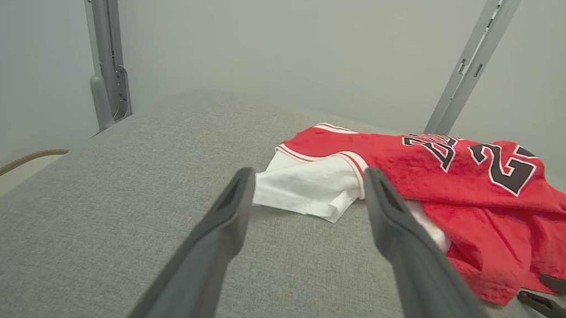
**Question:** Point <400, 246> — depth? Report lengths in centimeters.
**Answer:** 7.3

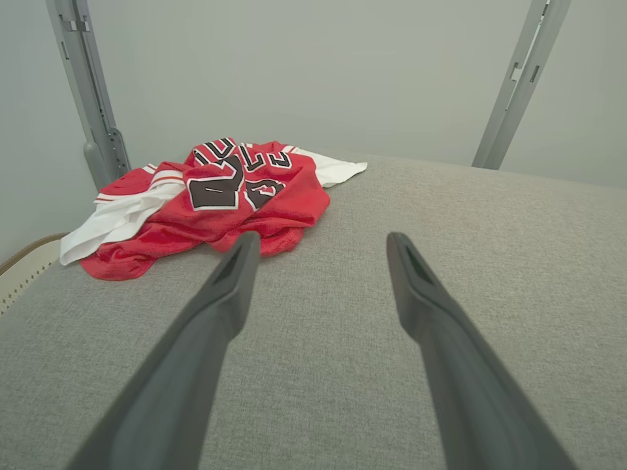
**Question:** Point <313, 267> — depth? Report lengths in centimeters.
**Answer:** 29.1

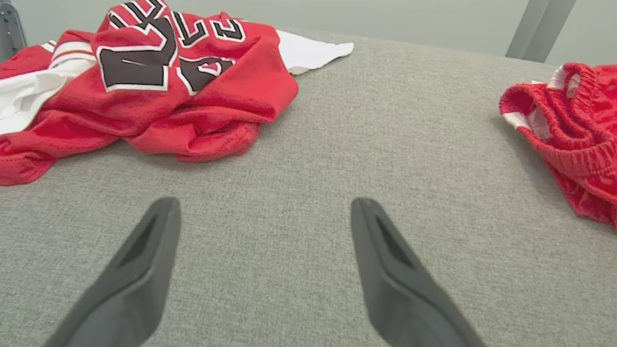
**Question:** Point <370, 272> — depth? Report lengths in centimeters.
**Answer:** 9.1

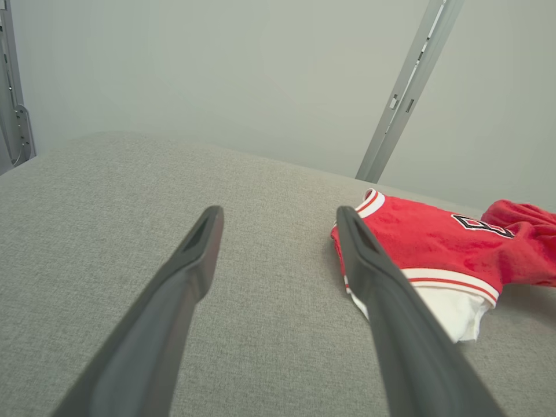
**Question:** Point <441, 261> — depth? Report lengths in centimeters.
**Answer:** 27.1

